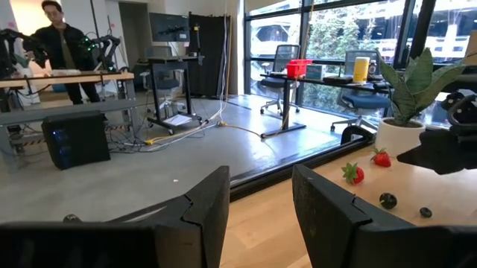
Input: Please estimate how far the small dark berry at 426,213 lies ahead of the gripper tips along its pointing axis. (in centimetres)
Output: 20.7 cm
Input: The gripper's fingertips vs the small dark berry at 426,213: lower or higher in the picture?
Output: higher
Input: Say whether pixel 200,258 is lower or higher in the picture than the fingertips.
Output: lower
